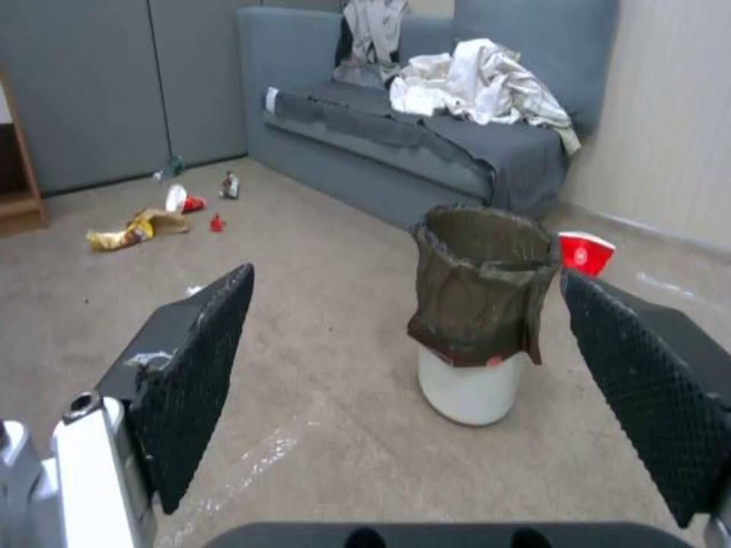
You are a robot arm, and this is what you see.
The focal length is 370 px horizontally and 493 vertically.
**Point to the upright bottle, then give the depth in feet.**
I can't spot any upright bottle.

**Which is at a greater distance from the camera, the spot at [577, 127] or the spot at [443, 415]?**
The spot at [577, 127] sits farther back.

